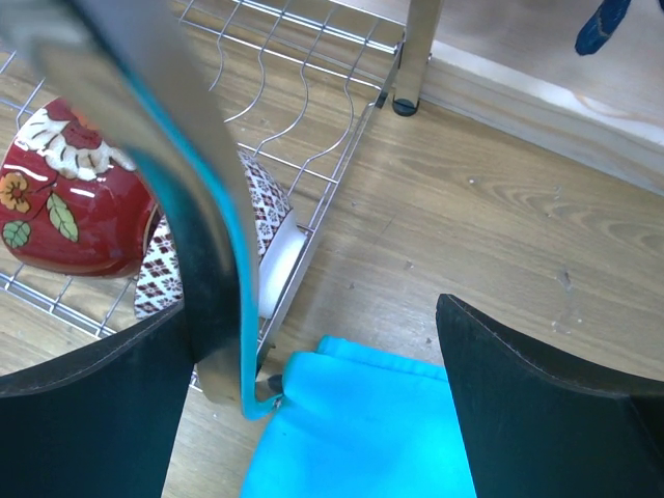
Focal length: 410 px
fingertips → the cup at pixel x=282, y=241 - 8.0 centimetres
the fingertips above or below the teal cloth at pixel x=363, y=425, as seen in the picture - above
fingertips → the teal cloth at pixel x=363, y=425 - 13.8 centimetres
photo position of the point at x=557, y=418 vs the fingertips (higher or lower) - lower
